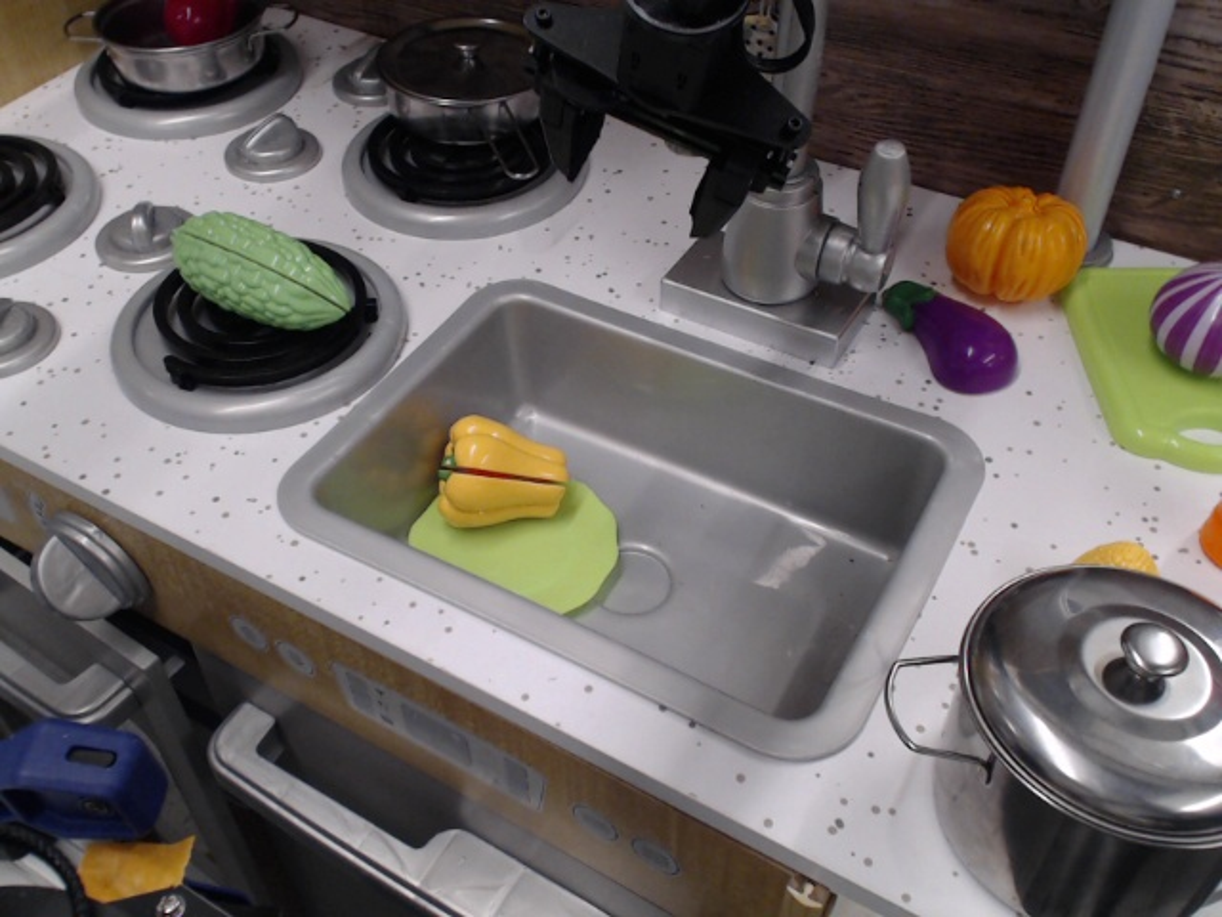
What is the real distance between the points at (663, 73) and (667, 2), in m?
0.032
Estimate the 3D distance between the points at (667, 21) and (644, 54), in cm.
2.3
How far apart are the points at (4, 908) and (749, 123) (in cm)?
30.9
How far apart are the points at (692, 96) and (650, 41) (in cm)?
3.5
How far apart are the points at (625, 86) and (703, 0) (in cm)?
6.2
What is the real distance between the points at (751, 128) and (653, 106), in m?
0.034
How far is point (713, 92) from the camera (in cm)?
39.1
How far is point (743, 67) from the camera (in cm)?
39.5
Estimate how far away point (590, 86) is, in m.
0.408
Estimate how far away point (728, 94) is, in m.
0.392
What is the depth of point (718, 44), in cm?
34.6
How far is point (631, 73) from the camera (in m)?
0.378
